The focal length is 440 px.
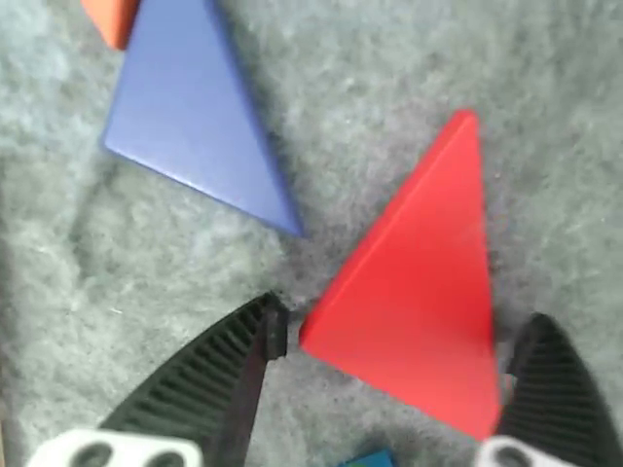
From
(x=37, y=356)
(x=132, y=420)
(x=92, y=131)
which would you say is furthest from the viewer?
(x=37, y=356)

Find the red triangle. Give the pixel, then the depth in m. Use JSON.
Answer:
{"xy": [428, 282], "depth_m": 0.105}

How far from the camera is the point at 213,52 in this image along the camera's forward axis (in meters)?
0.087

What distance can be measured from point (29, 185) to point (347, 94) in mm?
78

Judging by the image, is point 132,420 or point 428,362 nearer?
point 132,420

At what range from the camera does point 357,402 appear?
0.420 feet

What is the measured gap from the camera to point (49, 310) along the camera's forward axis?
0.386 feet

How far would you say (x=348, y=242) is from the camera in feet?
0.360

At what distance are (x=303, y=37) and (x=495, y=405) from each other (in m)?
0.105

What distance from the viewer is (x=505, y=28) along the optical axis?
0.306 feet

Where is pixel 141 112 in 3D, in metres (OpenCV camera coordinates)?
(-0.037, -0.025, 0.091)

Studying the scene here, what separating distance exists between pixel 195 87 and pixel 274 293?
0.054 m

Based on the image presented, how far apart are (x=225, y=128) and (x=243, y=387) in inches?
2.14

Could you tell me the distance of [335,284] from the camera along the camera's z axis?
0.109 metres

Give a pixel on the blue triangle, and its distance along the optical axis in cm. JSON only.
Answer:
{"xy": [195, 117], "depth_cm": 9.1}

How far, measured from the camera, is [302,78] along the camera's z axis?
0.097m

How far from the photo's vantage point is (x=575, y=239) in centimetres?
10.9

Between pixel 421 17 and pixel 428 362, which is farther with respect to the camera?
pixel 428 362

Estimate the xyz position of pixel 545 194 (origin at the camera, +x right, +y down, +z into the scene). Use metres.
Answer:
(0.054, -0.010, 0.105)
